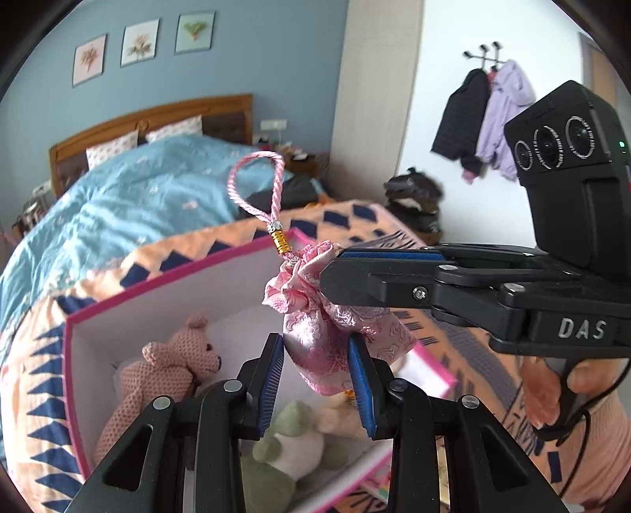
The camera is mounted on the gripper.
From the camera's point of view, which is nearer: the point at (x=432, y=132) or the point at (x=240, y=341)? point at (x=240, y=341)
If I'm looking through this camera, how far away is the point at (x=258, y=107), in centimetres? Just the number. 159.5
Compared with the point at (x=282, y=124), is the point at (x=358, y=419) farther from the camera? Nope
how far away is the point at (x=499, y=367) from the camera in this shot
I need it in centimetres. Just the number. 27.9
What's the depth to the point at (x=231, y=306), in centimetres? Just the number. 29.0
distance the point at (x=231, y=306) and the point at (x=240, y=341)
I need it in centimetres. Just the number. 4.6
